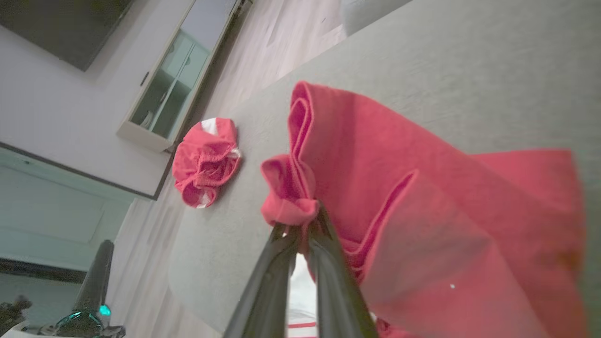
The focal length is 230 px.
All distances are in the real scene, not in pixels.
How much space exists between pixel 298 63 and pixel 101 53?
5.811 feet

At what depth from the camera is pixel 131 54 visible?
2079 mm

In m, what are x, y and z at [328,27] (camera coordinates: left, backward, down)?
(-0.144, -1.264, -0.740)

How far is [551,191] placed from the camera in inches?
4.98

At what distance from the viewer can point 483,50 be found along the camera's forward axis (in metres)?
0.204

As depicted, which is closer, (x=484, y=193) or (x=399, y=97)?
(x=484, y=193)

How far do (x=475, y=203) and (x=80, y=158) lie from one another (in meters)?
2.412

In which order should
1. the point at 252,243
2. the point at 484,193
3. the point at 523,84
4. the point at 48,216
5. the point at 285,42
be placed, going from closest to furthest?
the point at 484,193 → the point at 523,84 → the point at 252,243 → the point at 285,42 → the point at 48,216

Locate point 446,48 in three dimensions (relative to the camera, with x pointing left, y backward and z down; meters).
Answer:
(-0.143, -0.232, -0.118)

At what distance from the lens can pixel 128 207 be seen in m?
2.652

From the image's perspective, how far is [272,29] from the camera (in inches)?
73.38

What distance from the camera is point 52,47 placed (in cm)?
163.4

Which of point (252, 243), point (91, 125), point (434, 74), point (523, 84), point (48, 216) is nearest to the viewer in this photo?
point (523, 84)

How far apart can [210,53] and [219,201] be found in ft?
7.513

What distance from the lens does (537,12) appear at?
0.613 ft

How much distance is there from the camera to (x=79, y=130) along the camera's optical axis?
1.756 m

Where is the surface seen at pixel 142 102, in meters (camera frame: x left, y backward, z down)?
(1.287, -1.914, -0.543)

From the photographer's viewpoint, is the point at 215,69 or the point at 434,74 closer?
the point at 434,74

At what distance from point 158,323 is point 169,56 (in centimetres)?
199.6

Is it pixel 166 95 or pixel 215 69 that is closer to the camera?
pixel 166 95

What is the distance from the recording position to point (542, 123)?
0.152 meters

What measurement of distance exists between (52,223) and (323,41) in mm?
3026

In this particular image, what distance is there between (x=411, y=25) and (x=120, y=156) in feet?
7.600
